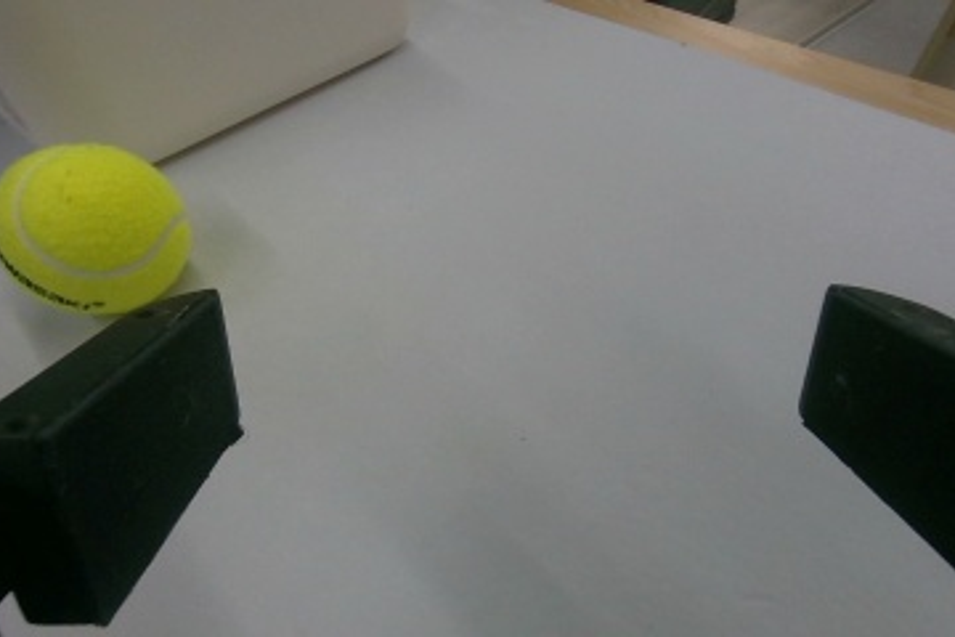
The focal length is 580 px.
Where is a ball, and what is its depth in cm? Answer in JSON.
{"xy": [88, 221], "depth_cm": 20.1}
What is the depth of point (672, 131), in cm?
32.3
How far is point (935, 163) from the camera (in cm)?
29.6
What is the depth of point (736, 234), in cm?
26.3
